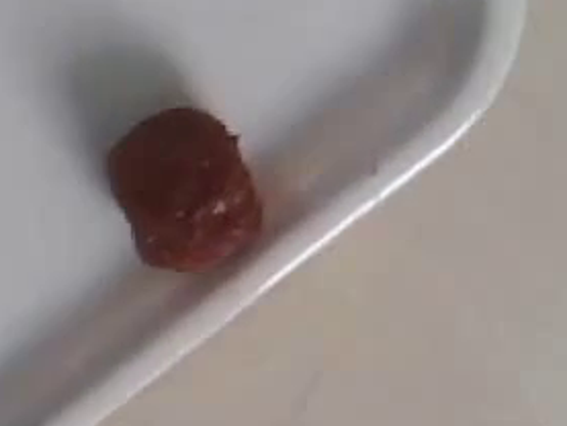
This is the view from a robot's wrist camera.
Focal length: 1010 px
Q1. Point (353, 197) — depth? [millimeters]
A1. 184 mm

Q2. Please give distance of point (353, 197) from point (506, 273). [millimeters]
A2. 37 mm

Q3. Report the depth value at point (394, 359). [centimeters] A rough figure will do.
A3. 20 cm

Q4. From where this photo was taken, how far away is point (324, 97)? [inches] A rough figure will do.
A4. 7 in

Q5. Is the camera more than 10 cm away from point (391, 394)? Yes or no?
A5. yes

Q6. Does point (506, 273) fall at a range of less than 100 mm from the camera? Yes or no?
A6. no

